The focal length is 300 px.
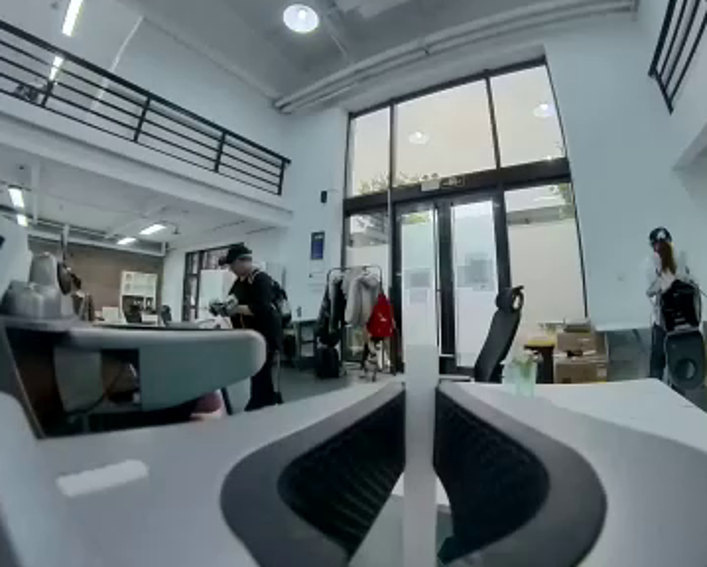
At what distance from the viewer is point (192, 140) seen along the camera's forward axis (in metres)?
4.067

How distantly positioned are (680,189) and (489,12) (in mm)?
3563

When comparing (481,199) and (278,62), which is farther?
(278,62)

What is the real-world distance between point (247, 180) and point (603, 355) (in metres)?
5.563

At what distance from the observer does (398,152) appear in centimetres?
445.0

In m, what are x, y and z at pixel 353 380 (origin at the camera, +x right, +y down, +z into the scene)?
(-0.023, 1.265, 3.881)

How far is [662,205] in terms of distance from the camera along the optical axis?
1.998 meters

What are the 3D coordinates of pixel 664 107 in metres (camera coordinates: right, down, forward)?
(3.450, -1.929, 1.820)

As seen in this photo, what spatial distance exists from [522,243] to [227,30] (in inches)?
232.40

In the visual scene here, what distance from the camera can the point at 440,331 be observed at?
398.2 cm

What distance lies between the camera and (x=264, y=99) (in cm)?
503.7

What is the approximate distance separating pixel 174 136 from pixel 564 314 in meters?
5.884

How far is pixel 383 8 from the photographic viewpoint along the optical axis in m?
3.172

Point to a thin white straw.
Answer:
[418, 506]

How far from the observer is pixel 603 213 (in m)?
2.443

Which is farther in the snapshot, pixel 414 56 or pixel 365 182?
pixel 365 182

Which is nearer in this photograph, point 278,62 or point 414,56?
point 414,56

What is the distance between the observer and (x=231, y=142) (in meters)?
4.628
